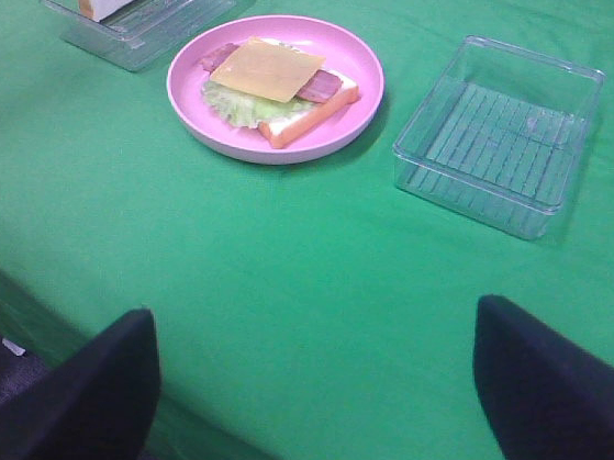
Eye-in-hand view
Q1. Depth to pixel (545, 214), please. Use metres. Return JSON.
A1. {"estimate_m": 0.403}

Q2. Distance between pixel (409, 53) and pixel (556, 163) please
Use metres. Return JSON.
A2. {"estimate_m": 0.202}

Q3. What's the camera depth reading for pixel (556, 163)? Use metres. Return JSON.
A3. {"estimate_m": 0.487}

Q4. How far back from the lens is pixel (409, 53)? Use metres. Return JSON.
A4. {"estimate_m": 0.592}

Q5. Work out how far pixel (51, 77) is from the camera's viewpoint. Use metres. Return JSON.
A5. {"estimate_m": 0.555}

